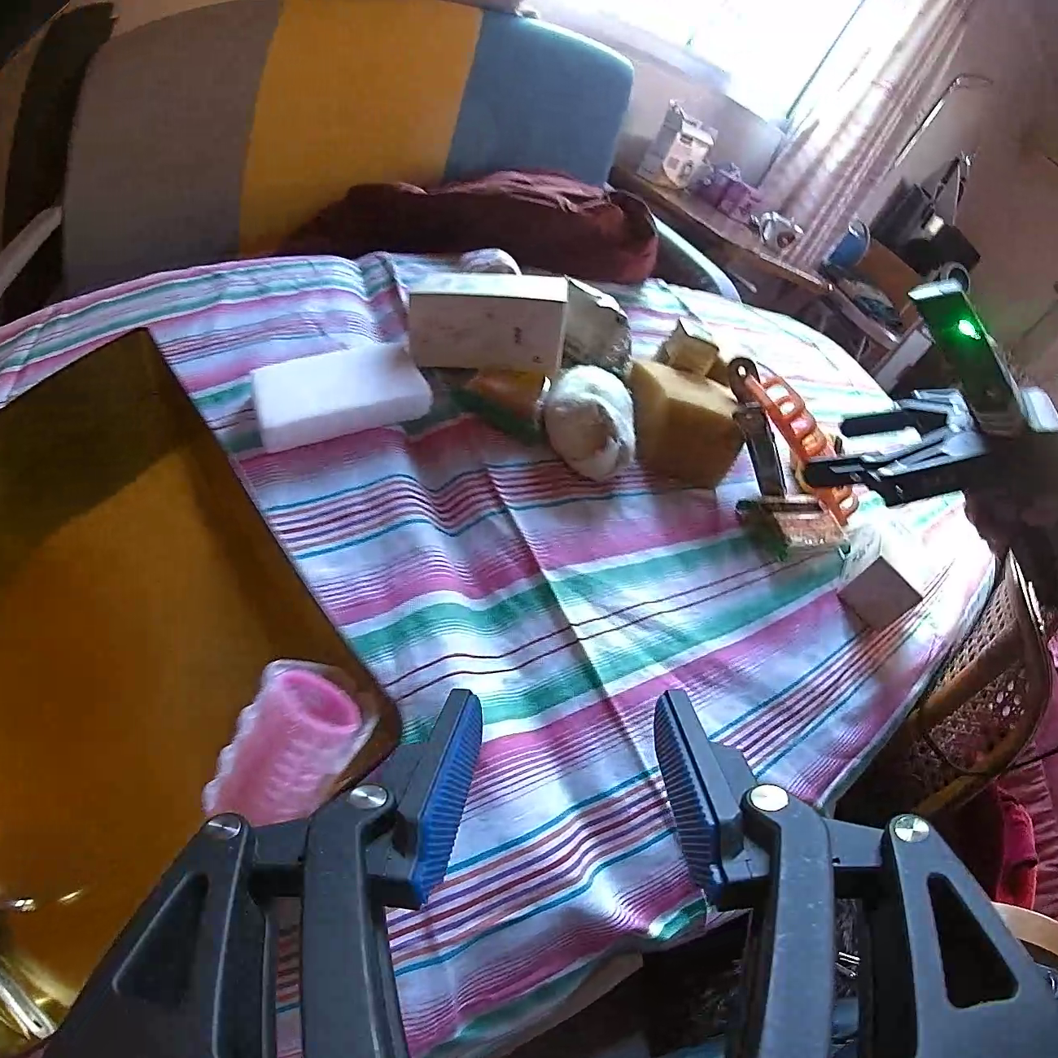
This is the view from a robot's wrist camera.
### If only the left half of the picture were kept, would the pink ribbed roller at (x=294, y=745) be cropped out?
No.

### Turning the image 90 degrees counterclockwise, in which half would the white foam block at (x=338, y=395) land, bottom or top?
Bottom.

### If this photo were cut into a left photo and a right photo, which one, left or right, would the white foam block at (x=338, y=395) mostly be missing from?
Right.

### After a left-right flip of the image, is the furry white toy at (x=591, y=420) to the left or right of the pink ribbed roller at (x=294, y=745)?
Left.

